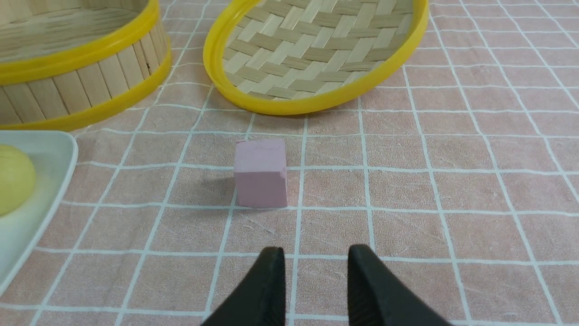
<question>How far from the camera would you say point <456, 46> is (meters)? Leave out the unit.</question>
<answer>0.460</answer>
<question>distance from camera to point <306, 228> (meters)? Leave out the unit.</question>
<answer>0.277</answer>
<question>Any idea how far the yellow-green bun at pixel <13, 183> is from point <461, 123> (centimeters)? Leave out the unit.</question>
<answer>34.4</answer>
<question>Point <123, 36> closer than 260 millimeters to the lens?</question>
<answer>no</answer>
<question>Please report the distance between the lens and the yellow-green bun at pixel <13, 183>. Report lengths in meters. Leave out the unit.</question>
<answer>0.275</answer>
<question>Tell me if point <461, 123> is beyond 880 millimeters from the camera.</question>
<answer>no</answer>
